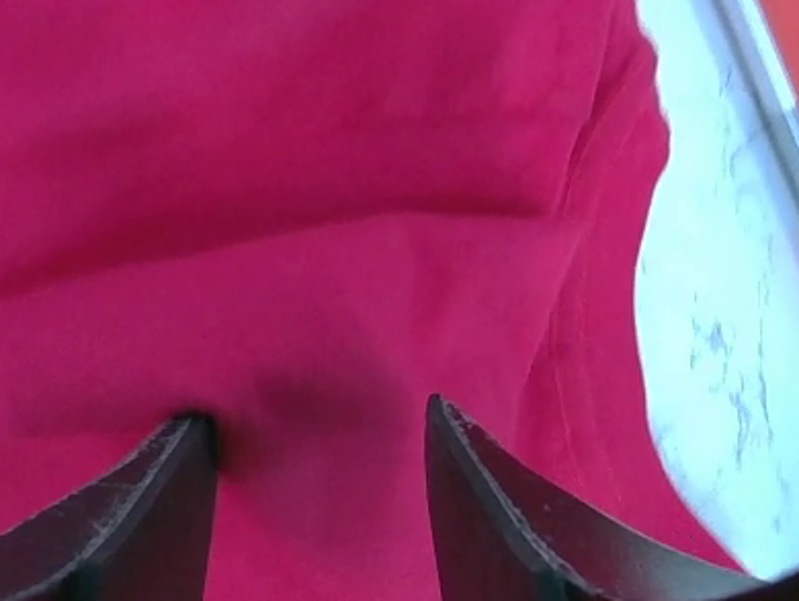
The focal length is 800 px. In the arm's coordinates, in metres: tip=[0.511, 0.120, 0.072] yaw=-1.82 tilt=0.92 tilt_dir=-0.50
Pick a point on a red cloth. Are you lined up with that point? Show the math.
Red cloth: pixel (289, 173)
Going straight down, the gripper lands at: (277, 403)
Offset right in the picture ≈ 0.007 m
Offset up in the picture ≈ 0.053 m
Picture right, in the arm's axes = (cos(yaw), sin(yaw)) = (cos(-1.82), sin(-1.82)) = (-0.247, -0.969)
Picture up, in the arm's axes = (-sin(yaw), cos(yaw)) = (0.969, -0.247)
Move = offset right · picture right + offset up · picture up = 0.007 · (-0.247, -0.969) + 0.053 · (0.969, -0.247) = (0.050, -0.020) m
Target = tip + move = (0.511, 0.120) + (0.050, -0.020) = (0.561, 0.100) m
Distance to move = √(0.050² + (-0.020)²) = 0.054 m
Lined up (within 0.02 m)? 0.054 ≥ 0.02, so no
